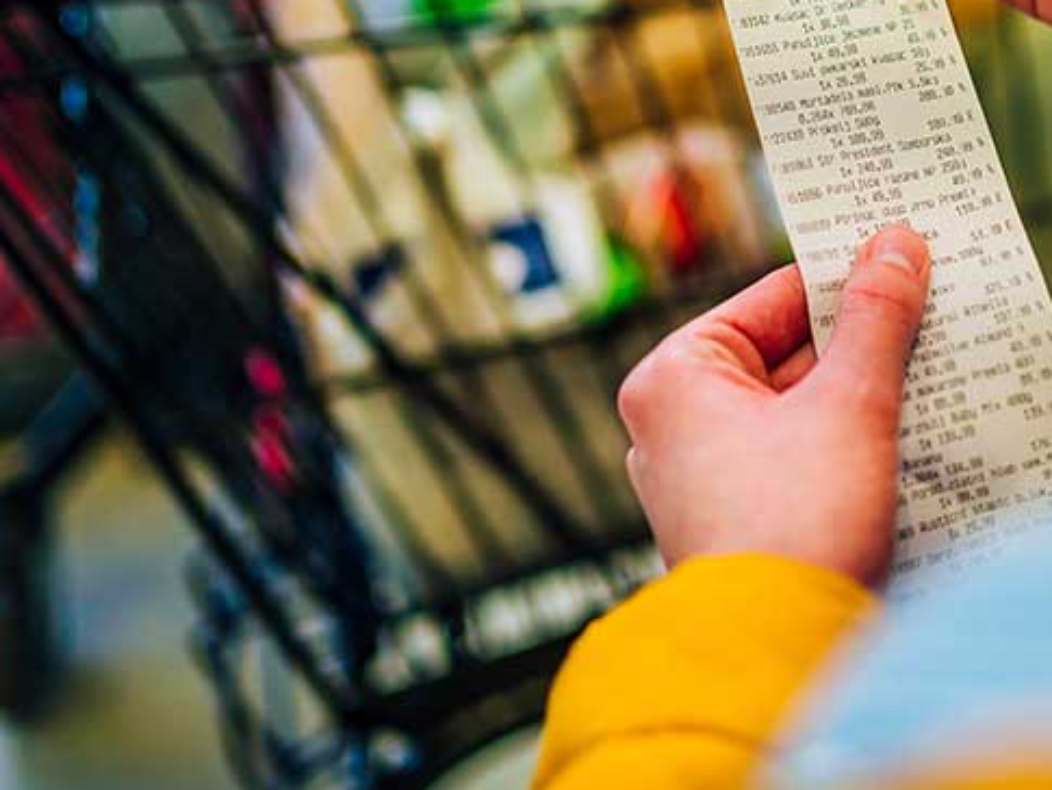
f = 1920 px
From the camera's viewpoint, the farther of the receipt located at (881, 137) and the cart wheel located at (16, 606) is the cart wheel.
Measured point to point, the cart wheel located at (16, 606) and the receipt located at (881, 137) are seventy-six centimetres apart.
